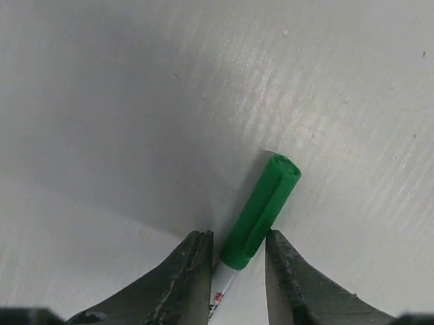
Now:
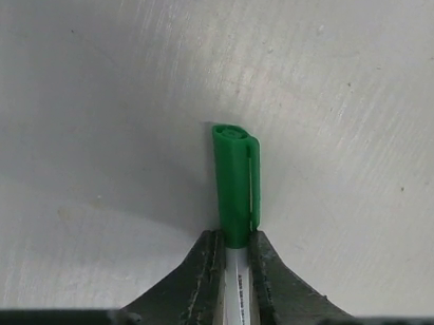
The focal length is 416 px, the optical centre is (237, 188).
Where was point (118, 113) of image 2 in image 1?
[205, 148]
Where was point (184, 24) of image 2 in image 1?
[272, 74]
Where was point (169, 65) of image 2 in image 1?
[255, 109]
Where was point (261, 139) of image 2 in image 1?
[328, 181]
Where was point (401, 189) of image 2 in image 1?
out of view
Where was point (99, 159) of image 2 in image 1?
[183, 188]
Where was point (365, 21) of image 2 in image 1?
out of view
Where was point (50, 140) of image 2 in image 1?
[142, 168]
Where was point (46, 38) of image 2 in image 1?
[153, 79]
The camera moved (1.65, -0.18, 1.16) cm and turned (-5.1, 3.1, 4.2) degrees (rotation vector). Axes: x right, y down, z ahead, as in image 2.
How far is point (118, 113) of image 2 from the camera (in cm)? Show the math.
Same point in image 1: (205, 148)
Lens distortion: small
Without the rotation = (205, 148) rotated by (5.1, -3.1, -4.2) degrees = (177, 113)
Disparity in x = 177 - 118 = 59 px
Pixels from centre = 177 - 237 = -60 px
Depth = (focal length × move right - pixels from centre × move ahead) / disparity = (416 × 1.65 - (-60) × 1.16) / 59 = (686.4 - (-69.6)) / 59 = 756 / 59 = 12.8 cm
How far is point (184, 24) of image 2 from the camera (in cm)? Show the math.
Same point in image 1: (272, 74)
Lens distortion: small
Without the rotation = (272, 74) rotated by (5.1, -3.1, -4.2) degrees = (240, 32)
Disparity in x = 240 - 184 = 56 px
Pixels from centre = 240 - 237 = 3 px
Depth = (focal length × move right - pixels from centre × move ahead) / disparity = (416 × 1.65 - 3 × 1.16) / 56 = (686.4 - 3.48) / 56 = 682.92 / 56 = 12.2 cm
